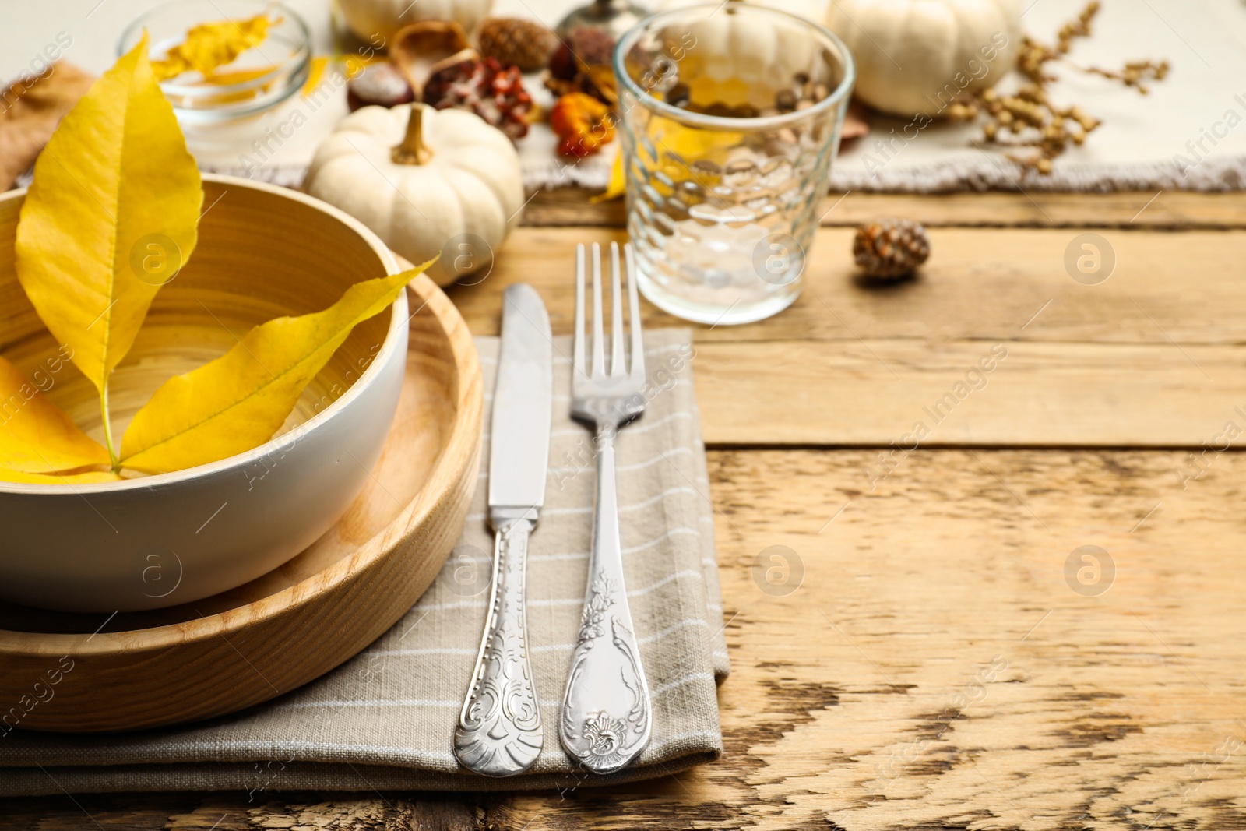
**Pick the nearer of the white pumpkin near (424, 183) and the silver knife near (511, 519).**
That would be the silver knife.

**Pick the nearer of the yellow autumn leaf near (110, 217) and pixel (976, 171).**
That would be the yellow autumn leaf near (110, 217).

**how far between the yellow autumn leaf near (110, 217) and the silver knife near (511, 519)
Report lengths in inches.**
I'd say 5.8 in.

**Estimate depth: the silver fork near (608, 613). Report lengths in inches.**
The silver fork near (608, 613) sits about 16.0 in away.

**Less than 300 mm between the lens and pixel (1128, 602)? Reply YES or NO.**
NO

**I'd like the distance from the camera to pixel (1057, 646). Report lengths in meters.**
That's 0.421 m.

